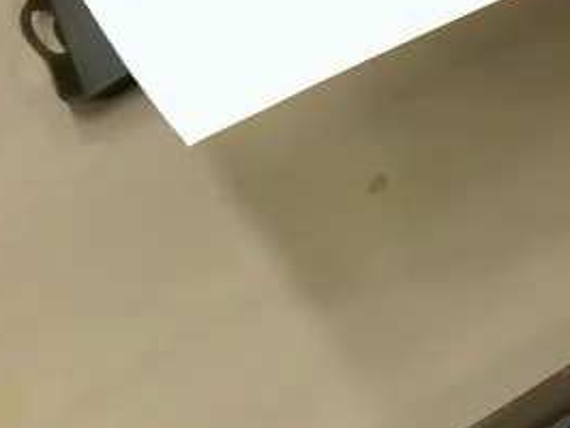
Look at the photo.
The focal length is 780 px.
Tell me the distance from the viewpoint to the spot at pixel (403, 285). 0.505 metres
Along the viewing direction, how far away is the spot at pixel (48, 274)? 0.606 metres
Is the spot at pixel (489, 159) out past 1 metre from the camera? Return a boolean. false
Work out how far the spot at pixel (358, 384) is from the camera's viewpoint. 0.479 metres
